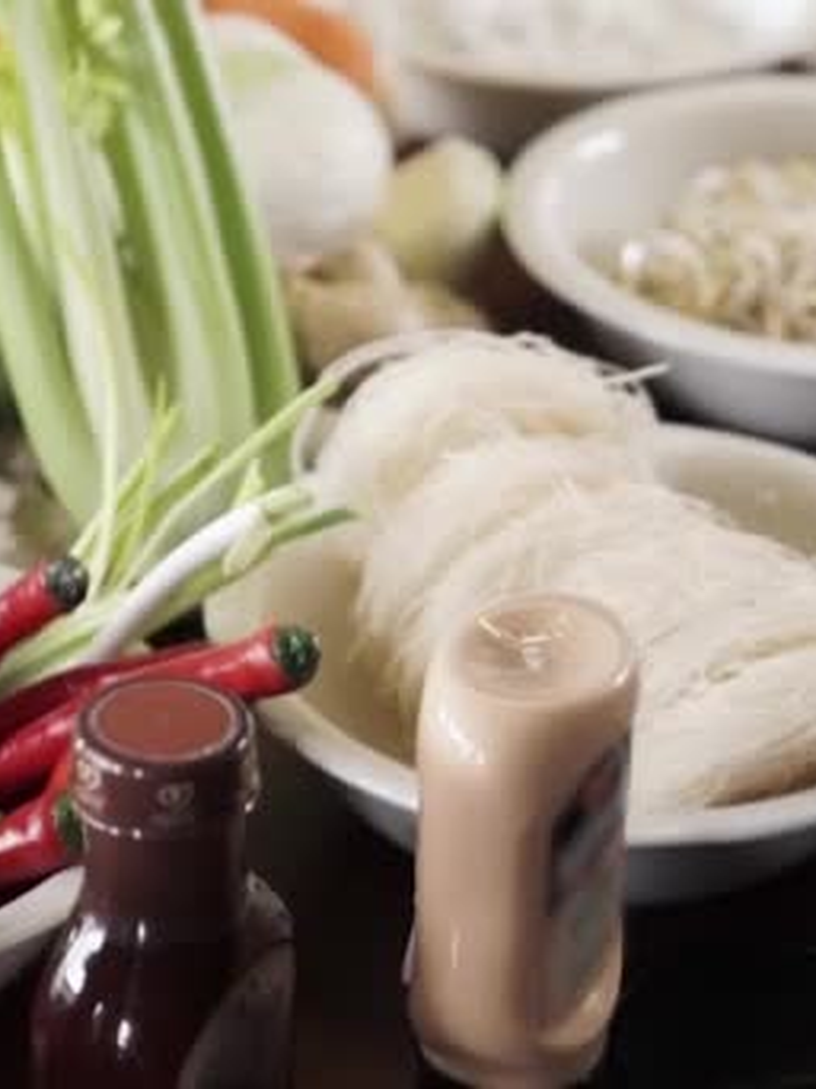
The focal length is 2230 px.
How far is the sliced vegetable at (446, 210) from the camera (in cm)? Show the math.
Edge pixels: (441, 137), (440, 284)
Actual size ≈ 7.9 cm
Size in the image = √((441 − 440)² + (284 − 137)²) = 147 px
Distance = focal length × actual size / size in the image = 2230 × 7.9 / 147 = 119.8 cm
